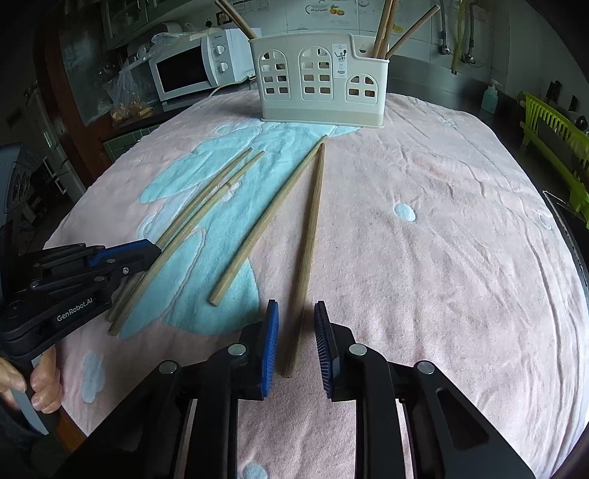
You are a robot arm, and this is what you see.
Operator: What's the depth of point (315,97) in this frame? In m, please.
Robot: 0.266
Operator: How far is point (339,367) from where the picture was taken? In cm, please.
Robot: 7.2
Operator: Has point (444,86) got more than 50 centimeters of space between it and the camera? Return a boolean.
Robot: True
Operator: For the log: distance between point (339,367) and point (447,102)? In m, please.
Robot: 1.202
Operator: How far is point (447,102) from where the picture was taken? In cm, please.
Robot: 70.7
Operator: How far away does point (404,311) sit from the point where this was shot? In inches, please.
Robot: 4.8
